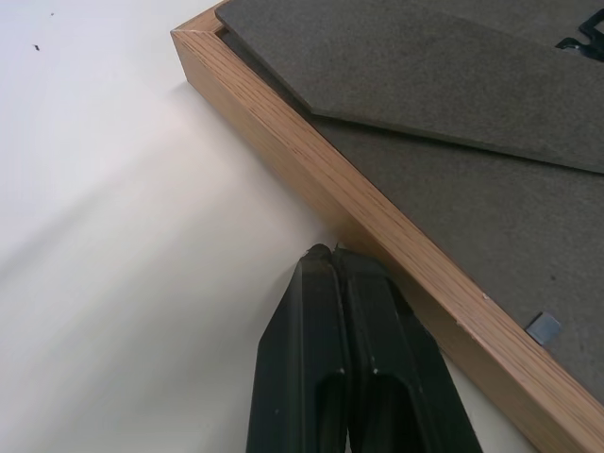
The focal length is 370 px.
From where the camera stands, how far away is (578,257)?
8.7 cm

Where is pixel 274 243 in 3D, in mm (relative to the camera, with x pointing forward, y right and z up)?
(105, -8, -4)

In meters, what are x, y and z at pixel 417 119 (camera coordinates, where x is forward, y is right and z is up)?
(0.092, 0.029, 0.027)

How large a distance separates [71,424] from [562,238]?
124 mm

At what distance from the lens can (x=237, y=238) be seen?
0.104 meters

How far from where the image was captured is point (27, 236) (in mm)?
100

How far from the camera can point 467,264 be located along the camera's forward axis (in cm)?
8.5

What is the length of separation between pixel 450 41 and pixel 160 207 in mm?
94

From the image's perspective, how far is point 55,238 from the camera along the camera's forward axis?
0.101 meters

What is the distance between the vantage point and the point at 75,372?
0.293 ft

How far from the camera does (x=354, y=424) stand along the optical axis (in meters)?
0.061

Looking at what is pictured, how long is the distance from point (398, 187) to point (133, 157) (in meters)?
0.078

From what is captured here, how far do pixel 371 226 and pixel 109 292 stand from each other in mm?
70

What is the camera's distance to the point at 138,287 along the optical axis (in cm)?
9.8

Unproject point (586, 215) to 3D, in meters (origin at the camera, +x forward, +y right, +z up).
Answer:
(0.091, 0.071, 0.003)

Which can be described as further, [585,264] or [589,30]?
[589,30]

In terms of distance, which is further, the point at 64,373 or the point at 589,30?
the point at 589,30

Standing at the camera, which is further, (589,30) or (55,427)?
(589,30)

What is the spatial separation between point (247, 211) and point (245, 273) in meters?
0.018

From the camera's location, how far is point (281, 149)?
0.092 meters

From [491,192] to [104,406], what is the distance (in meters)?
0.107
